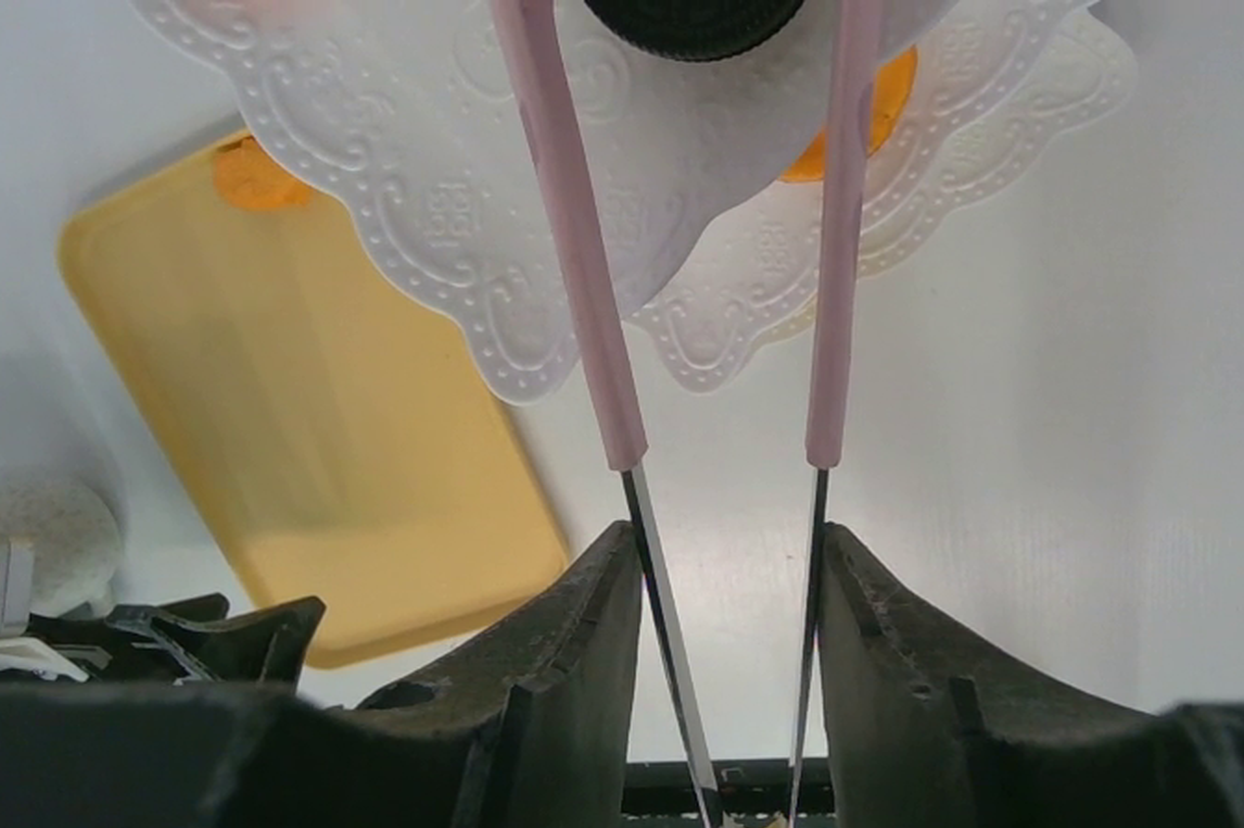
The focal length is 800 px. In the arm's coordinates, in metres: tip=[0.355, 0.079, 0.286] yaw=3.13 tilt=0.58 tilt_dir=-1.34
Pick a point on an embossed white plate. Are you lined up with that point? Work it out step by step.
Embossed white plate: pixel (369, 78)
Where the gripper would land: (816, 302)
Gap right in the picture ~ -0.078 m
Gap up in the picture ~ 0.082 m
Picture right, in the arm's axes = (cos(yaw), sin(yaw)) = (cos(3.13), sin(3.13)) = (-1.000, 0.012)
Picture up, in the arm's axes = (-sin(yaw), cos(yaw)) = (-0.012, -1.000)
Move = gap right * picture right + gap up * picture up = -0.078 * (-1.000, 0.012) + 0.082 * (-0.012, -1.000) = (0.077, -0.083) m
Goal = tip + move = (0.355, 0.079) + (0.077, -0.083) = (0.432, -0.004) m
Distance to move = sqrt(0.077**2 + (-0.083)**2) = 0.113 m
Lined up (within 0.02 m)? 0.113 >= 0.02, so no
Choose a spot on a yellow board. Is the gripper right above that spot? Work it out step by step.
Yellow board: pixel (325, 415)
Where the gripper would land: (816, 302)
Gap right in the picture ~ -0.289 m
Gap up in the picture ~ -0.074 m
Picture right, in the arm's axes = (cos(yaw), sin(yaw)) = (cos(3.13), sin(3.13)) = (-1.000, 0.012)
Picture up, in the arm's axes = (-sin(yaw), cos(yaw)) = (-0.012, -1.000)
Move = gap right * picture right + gap up * picture up = -0.289 * (-1.000, 0.012) + (-0.074) * (-0.012, -1.000) = (0.290, 0.071) m
Goal = tip + move = (0.355, 0.079) + (0.290, 0.071) = (0.645, 0.150) m
Distance to move = sqrt(0.290**2 + 0.071**2) = 0.299 m
Lined up (within 0.02 m)? 0.299 >= 0.02, so no
